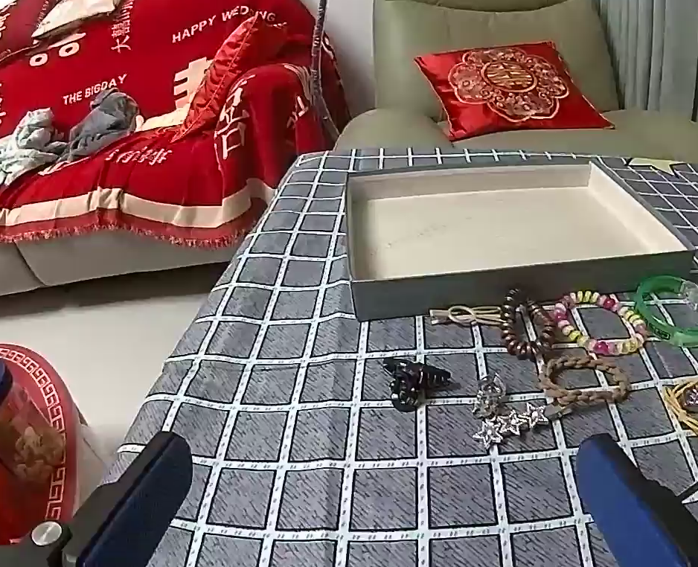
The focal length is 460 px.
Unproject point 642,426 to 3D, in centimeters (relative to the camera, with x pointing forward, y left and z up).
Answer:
(22.0, -17.1, -8.3)

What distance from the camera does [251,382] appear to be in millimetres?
299

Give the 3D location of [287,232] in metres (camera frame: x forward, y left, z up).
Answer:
(0.450, 0.061, 0.050)

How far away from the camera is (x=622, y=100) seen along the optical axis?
1.266m

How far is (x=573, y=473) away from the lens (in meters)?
0.207

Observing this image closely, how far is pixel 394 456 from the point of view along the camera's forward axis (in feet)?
0.771

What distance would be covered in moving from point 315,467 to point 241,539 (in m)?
0.058

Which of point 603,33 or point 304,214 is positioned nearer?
point 304,214

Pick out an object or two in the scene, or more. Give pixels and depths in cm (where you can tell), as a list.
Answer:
- dark wooden bead bracelet (520,321)
- braided cord bracelet (583,379)
- pastel bead bracelet (600,321)
- empty white-lined tray (377,242): 41.8 cm
- green bangle (676,310)

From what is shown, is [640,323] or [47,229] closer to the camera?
[640,323]

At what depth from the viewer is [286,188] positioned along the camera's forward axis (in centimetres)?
54.8

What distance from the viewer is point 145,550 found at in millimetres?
77

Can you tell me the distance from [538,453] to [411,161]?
45.6 centimetres

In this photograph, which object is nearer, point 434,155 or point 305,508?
point 305,508

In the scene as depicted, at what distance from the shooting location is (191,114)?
1.158 m

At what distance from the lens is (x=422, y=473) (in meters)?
0.224

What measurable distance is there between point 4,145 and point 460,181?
1669 mm

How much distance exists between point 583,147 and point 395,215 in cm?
63.4
